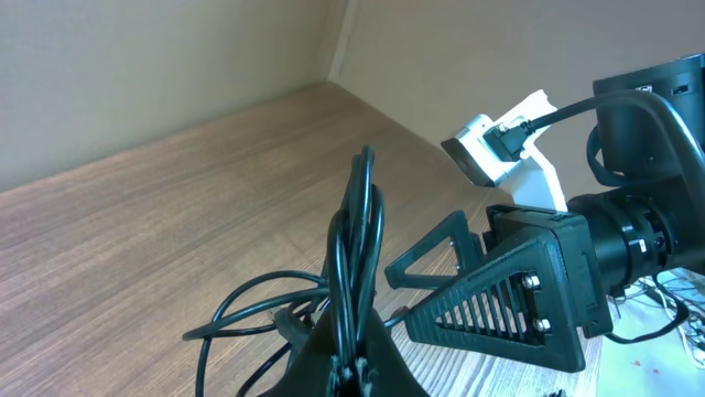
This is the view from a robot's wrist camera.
Q: Now find how far the spot at (127, 199) is from the spot at (491, 141). (in cm) A rough figure will do.
A: 52
Q: Estimate the depth separation of the spot at (127, 199) relative to the spot at (496, 226). (in cm) A rough figure will do.
A: 29
Q: What's the as-the-crow-flies distance from the spot at (442, 375) to the spot at (496, 226)? (in cm) A rough figure will do.
A: 32
Q: I'm trying to figure out if the spot at (425, 365) or the spot at (431, 42) is closer to the camera. Which?
A: spot at (425, 365)
Q: Let me know the depth of the spot at (491, 141). (in cm) A rough figure will do.
A: 21
Q: Checking: how far is the spot at (173, 296) from the spot at (425, 365)? (in cm) A rough figure will do.
A: 34
Q: Are the camera and the spot at (442, 375) separated by more than 90 cm?
A: No
Q: Tell me if the spot at (173, 296) is nearer to the camera than 60 cm.
A: Yes
